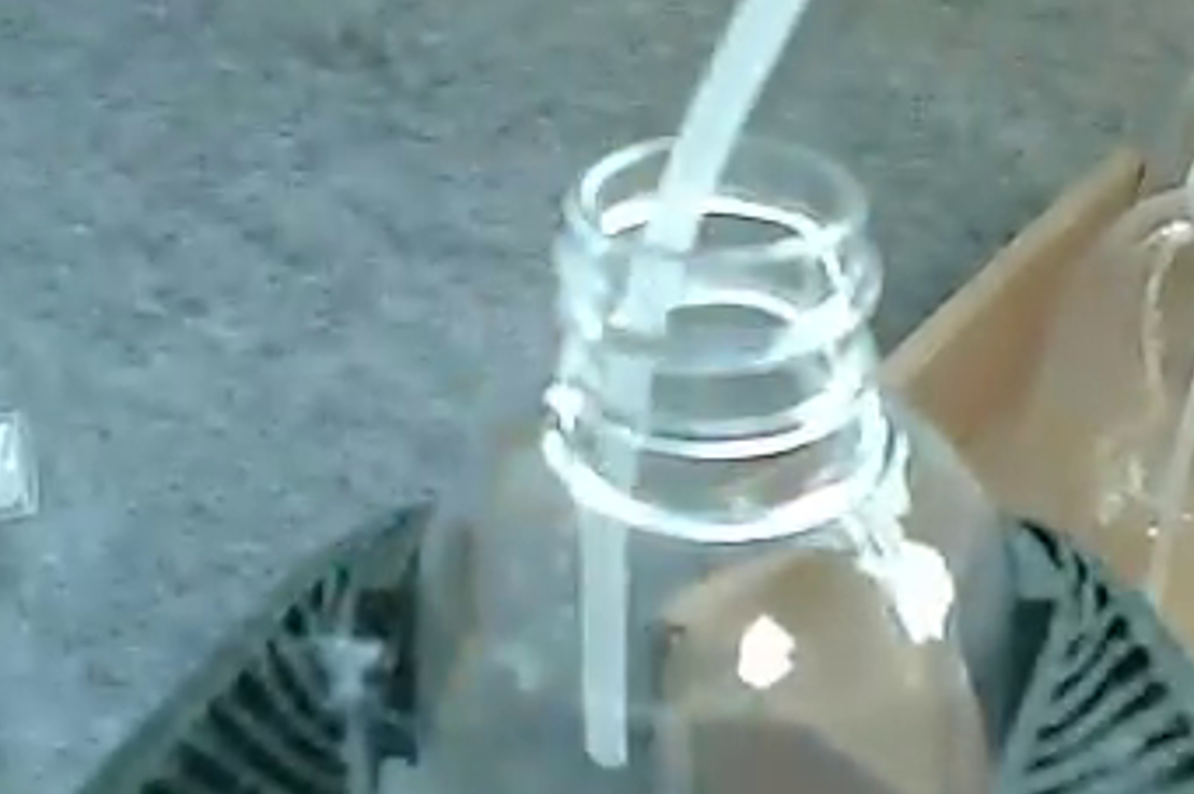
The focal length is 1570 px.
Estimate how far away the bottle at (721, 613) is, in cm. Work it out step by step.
Actual size ≈ 4.0 cm
Edges: (418, 613), (1010, 613)
Size in the image = 1010 - 418 = 592 px
Distance = focal length · actual size / size in the image = 1570 · 4.0 / 592 = 10.6 cm
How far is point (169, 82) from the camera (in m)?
0.362
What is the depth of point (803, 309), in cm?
9.5
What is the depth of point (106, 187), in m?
0.333
